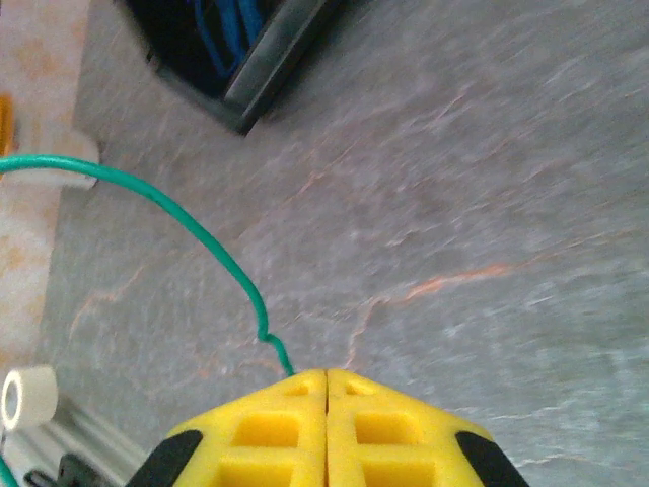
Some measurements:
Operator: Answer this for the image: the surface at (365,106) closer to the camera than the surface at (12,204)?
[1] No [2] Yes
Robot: 2
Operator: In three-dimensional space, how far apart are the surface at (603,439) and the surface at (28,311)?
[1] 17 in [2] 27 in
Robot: 2
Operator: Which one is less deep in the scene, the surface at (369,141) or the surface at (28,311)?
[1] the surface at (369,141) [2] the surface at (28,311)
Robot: 1
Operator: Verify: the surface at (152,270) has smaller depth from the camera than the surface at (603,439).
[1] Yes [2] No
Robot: 2
